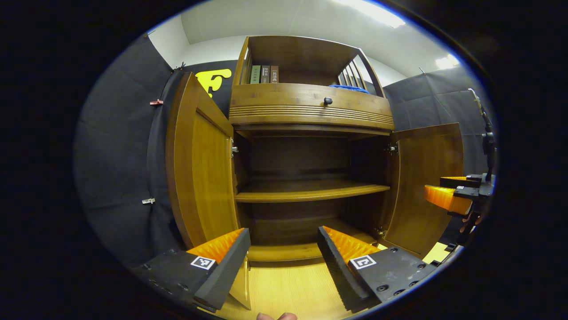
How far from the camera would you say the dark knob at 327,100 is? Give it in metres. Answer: Its depth is about 0.360 metres.
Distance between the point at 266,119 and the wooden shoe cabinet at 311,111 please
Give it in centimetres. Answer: Roughly 13.1 centimetres.
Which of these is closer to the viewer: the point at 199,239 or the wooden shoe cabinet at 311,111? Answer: That would be the point at 199,239.
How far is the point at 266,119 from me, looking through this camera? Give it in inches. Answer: 14.4 inches from the camera.
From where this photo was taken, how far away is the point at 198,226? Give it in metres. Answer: I'd estimate 0.116 metres.
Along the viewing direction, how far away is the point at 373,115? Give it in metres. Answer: Roughly 0.389 metres from the viewpoint.
